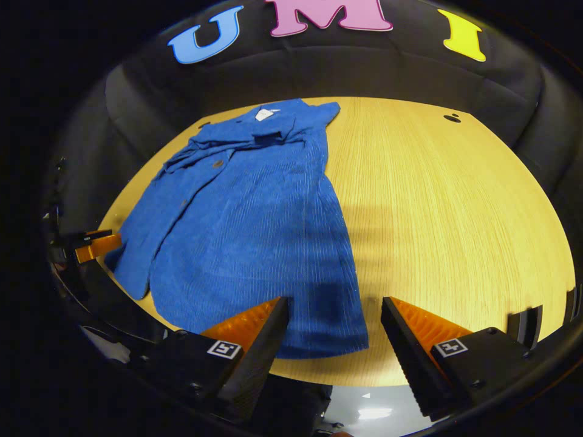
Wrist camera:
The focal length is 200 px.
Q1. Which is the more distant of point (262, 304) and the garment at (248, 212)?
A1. The garment at (248, 212).

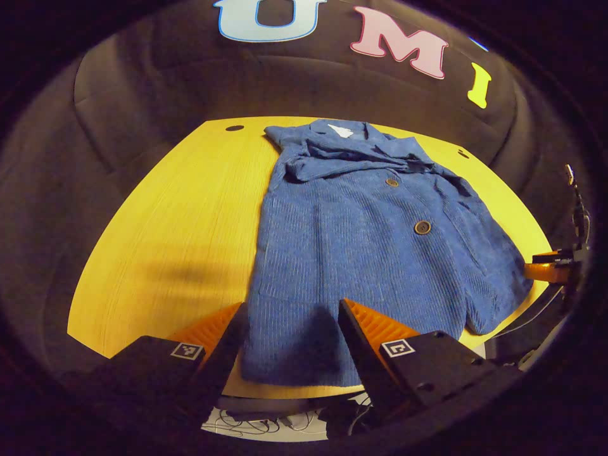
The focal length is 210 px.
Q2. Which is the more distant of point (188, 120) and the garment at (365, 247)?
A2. Point (188, 120).

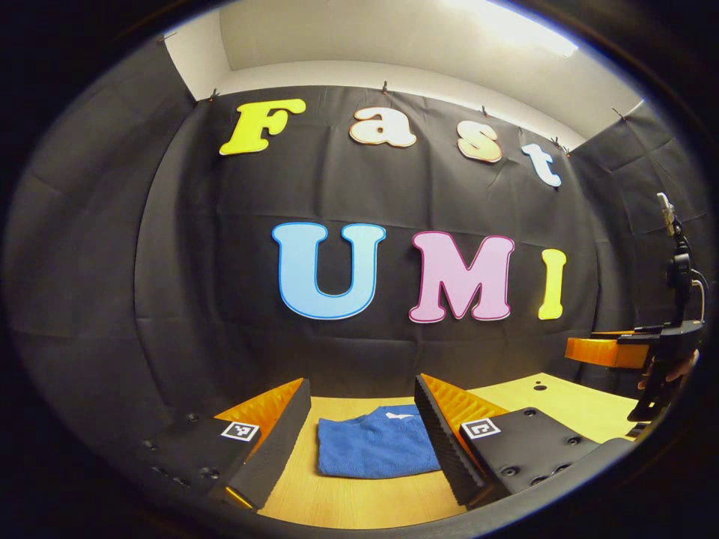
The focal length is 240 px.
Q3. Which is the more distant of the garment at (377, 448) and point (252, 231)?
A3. Point (252, 231).

